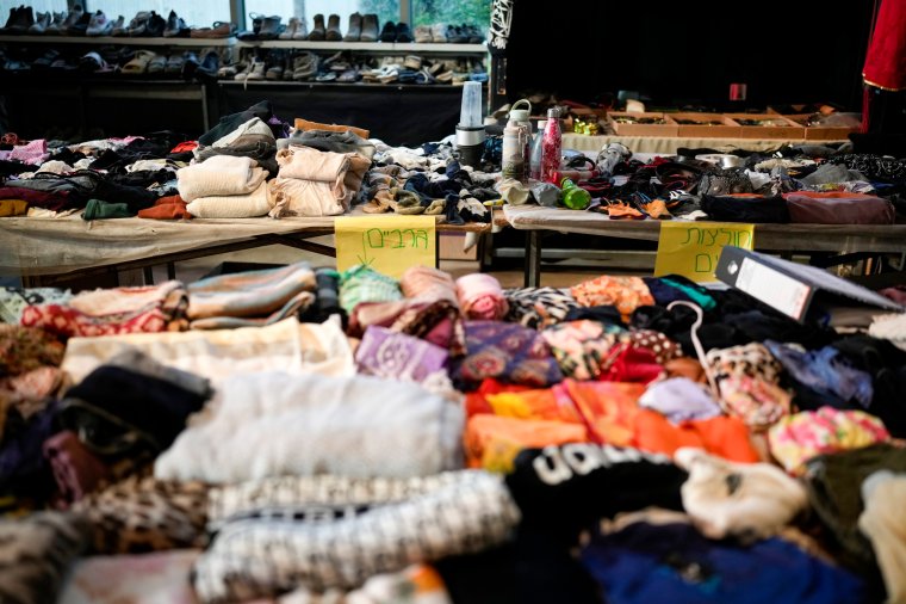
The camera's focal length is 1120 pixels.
Between the white towel at pixel 316,431 and the folded beige towel at pixel 219,177, the one that lies farther from the camera is the folded beige towel.
When the water bottle at pixel 526,131 and point 241,475 are compared by camera distance, the farther is the water bottle at pixel 526,131.
Of the two, point 723,228 and point 97,315, the one nearest the camera is point 97,315.
Going straight from the folded beige towel at pixel 219,177 to the water bottle at pixel 526,131 covers 0.86 m.
Seen from the camera, the blue cloth at pixel 825,371 lies at a depth of 2.00 m.
Measured from the camera, point 105,456 is 1.75 m away.
As the crow flies, the blue cloth at pixel 825,371 to the white towel at pixel 316,431 is 0.91 m.
